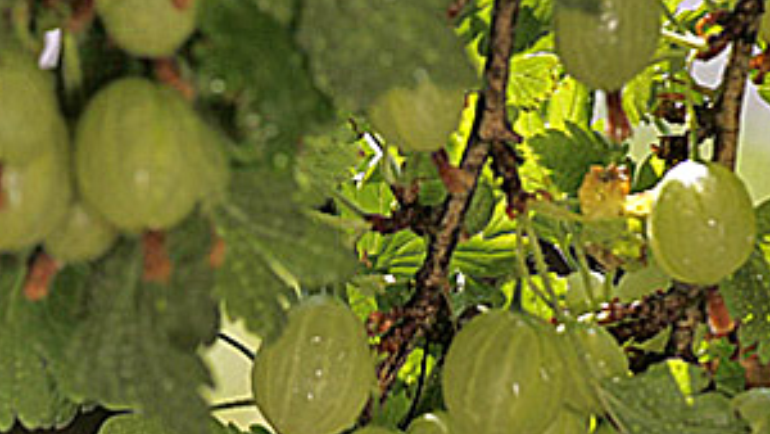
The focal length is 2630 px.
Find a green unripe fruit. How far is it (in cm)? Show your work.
Location: (145, 157)
Opposite edges: (98, 93), (186, 217)
Size in the image = √((186 − 98)² + (217 − 93)²) = 152 px
True size ≈ 1.8 cm
Distance from the camera = focal length × true size / size in the image = 2630 × 1.8 / 152 = 31.1 cm
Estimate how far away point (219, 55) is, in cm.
31.7
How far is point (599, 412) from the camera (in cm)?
40.6
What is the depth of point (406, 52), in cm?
31.3
